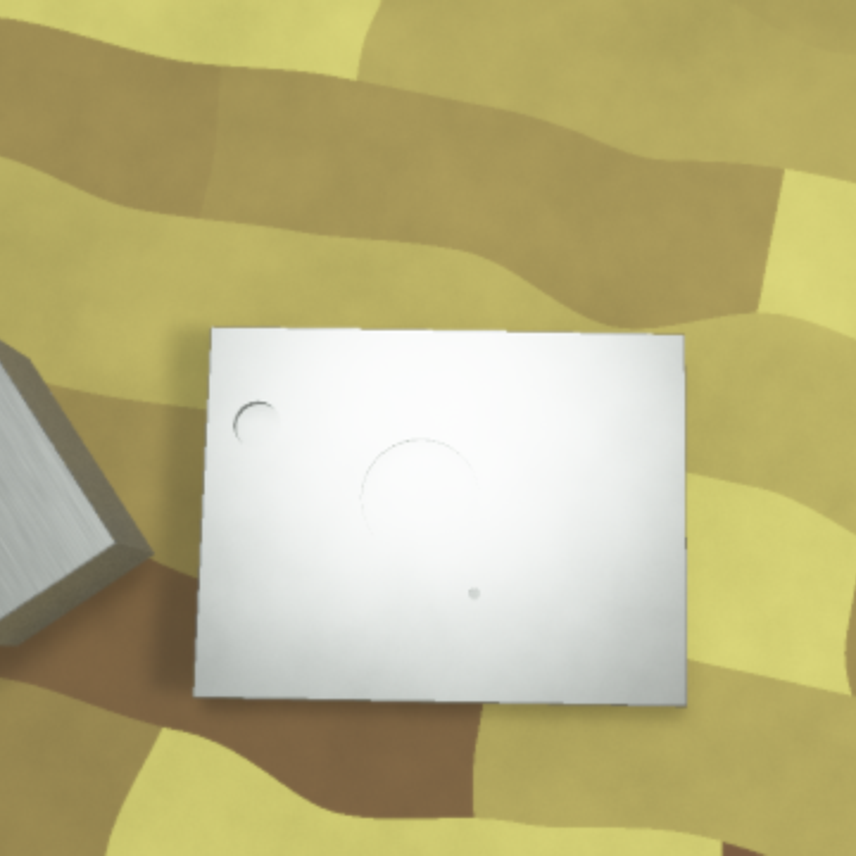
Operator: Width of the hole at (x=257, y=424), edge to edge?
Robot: 16mm.
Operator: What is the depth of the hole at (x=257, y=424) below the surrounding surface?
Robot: 6mm.
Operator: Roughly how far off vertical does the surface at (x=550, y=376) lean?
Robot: 90°.
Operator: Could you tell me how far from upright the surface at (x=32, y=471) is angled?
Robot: 90°.
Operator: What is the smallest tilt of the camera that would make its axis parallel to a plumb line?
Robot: 9°.
